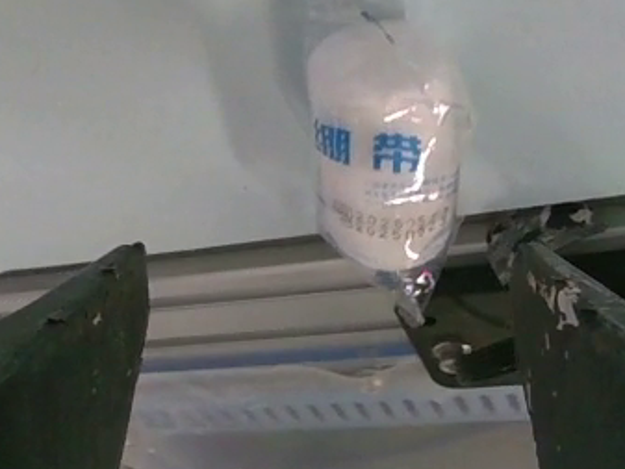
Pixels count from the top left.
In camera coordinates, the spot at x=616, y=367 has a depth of 9.1 centimetres.
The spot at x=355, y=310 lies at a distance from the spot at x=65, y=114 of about 12.4 centimetres.
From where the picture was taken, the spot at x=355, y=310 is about 29.1 centimetres away.
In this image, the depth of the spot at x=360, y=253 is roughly 19.5 centimetres.
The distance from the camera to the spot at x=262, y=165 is 23.3 centimetres.
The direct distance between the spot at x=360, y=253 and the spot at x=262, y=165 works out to 5.2 centimetres.
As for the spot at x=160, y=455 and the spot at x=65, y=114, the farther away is the spot at x=160, y=455.
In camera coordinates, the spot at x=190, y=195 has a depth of 24.8 centimetres.
